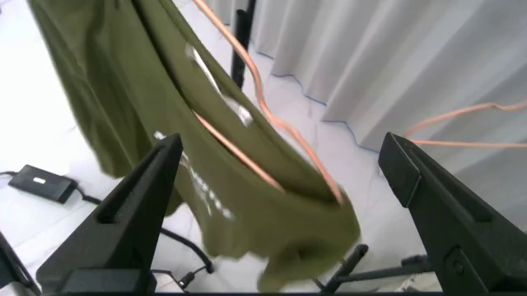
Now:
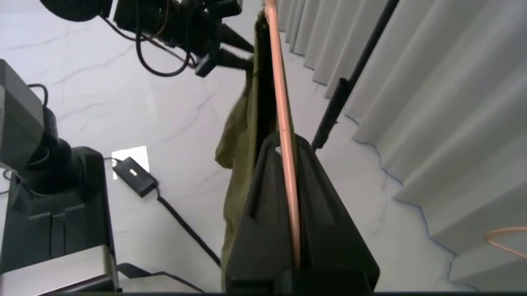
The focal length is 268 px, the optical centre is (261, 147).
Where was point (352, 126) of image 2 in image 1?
[267, 61]
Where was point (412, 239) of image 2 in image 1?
[345, 152]
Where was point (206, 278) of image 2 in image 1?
[167, 256]
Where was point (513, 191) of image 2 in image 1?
[413, 84]
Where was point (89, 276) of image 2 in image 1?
out of view
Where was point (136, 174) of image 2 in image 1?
[44, 181]
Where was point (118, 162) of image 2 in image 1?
[13, 175]
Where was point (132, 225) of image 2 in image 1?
[63, 237]
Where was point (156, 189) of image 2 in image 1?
[77, 189]
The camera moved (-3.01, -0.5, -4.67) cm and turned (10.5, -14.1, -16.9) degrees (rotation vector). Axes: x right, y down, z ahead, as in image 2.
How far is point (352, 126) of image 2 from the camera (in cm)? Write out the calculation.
Same point in image 1: (267, 61)
Lens distortion: small
Corrected for the turn = (267, 61) rotated by (-10.5, 14.1, 16.9) degrees = (351, 125)
Parallax in x = 351 − 352 = -1 px, too small to triangulate
Estimated depth ≈ 166.2 cm
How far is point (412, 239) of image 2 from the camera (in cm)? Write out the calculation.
Same point in image 1: (345, 152)
Lens distortion: small
Corrected for the turn = (345, 152) rotated by (-10.5, 14.1, 16.9) degrees = (414, 244)
Parallax in y = 244 − 239 = 5 px, too small to triangulate
Estimated depth ≈ 125.2 cm
